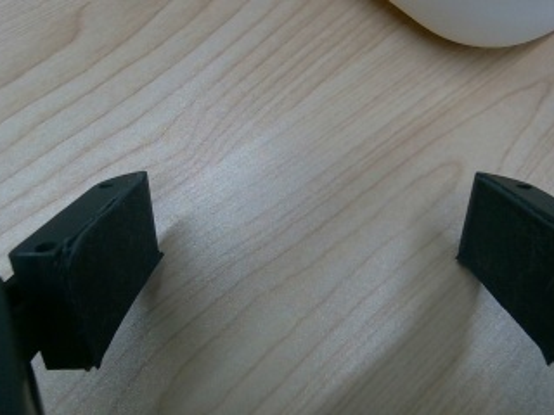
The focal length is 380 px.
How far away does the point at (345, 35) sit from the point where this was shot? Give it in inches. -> That's 5.3 in.
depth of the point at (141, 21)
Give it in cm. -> Its depth is about 13.7 cm.
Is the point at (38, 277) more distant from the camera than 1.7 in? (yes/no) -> Yes.
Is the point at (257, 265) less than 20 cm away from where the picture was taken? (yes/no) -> Yes.
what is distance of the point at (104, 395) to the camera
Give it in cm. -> The depth is 9.1 cm.
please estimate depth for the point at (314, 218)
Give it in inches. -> The depth is 4.3 in.
